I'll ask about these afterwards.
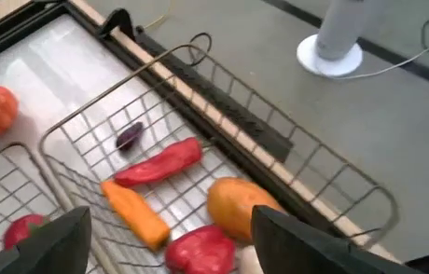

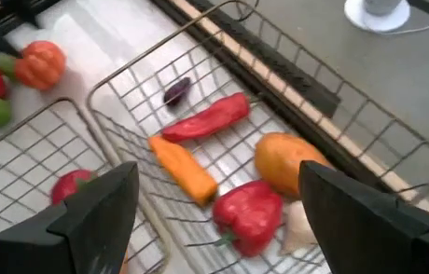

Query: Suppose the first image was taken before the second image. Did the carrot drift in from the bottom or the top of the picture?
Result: the bottom
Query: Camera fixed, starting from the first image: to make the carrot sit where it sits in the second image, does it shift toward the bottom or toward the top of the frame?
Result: toward the top
